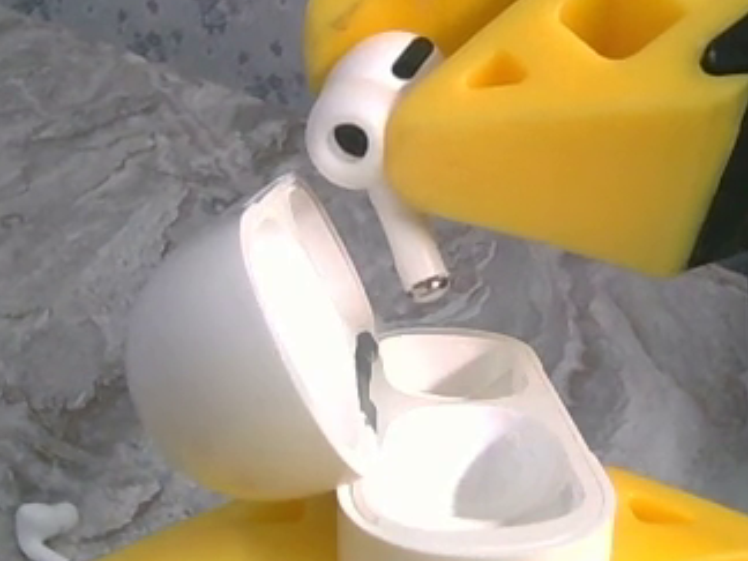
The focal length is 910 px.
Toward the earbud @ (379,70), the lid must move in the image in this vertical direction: up.
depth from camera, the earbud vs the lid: farther
